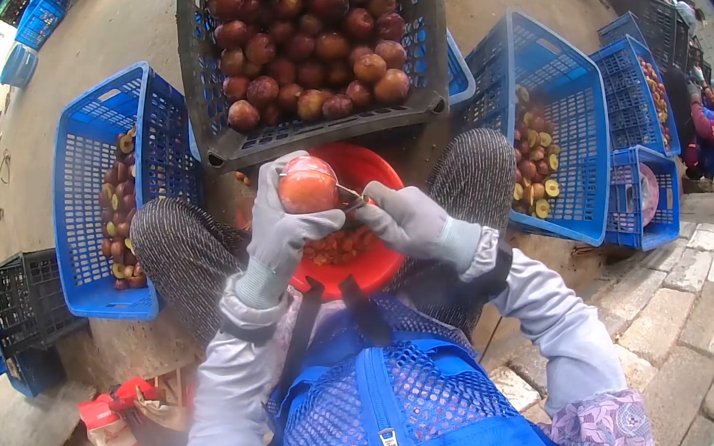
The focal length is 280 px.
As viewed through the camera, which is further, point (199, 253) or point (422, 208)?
point (199, 253)

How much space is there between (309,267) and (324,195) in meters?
0.410

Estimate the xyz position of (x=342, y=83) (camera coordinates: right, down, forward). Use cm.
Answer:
(-2.8, -26.5, 47.8)

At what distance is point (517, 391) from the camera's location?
513 mm

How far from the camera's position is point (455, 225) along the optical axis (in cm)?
29.4

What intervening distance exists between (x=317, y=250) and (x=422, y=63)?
0.456 meters

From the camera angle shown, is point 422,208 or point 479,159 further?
point 479,159

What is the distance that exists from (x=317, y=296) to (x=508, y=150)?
362 mm

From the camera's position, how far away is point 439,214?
284 millimetres

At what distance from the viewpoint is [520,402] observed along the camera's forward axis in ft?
1.541

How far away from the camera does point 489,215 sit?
1.062ft

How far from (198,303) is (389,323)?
0.247 m

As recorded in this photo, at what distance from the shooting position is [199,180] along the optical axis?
0.679 m

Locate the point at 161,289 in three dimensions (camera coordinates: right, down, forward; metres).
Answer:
(-0.247, 0.082, 0.279)

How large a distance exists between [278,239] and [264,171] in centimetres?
7.4

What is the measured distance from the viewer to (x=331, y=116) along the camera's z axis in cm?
42.8

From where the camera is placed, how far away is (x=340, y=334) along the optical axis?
353 millimetres

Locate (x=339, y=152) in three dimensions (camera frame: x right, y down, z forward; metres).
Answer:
(-0.033, -0.134, 0.518)

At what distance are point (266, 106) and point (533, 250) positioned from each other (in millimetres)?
895

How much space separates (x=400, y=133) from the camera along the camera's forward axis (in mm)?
751
